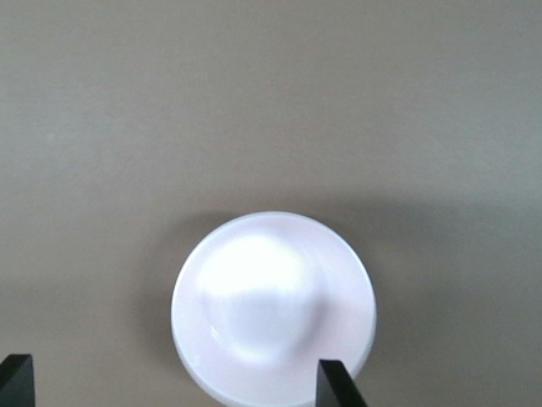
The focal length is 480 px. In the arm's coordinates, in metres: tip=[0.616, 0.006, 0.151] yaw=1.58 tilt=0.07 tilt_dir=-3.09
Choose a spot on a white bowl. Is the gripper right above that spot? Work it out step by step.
White bowl: pixel (272, 298)
Where the gripper would land: (191, 300)
Offset right in the picture ≈ 0.053 m
Offset up in the picture ≈ -0.002 m
Picture right, in the arm's axes = (cos(yaw), sin(yaw)) = (cos(1.58), sin(1.58)) = (-0.009, 1.000)
Picture up, in the arm's axes = (-sin(yaw), cos(yaw)) = (-1.000, -0.009)
Move = offset right × picture right + offset up × picture up = 0.053 × (-0.009, 1.000) + (-0.002) × (-1.000, -0.009) = (0.002, 0.053) m
Target = tip + move = (0.616, 0.006) + (0.002, 0.053) = (0.618, 0.059) m
Length of the move = √(0.002² + 0.053²) = 0.053 m
Lined up (within 0.02 m)? 0.053 ≥ 0.02, so no
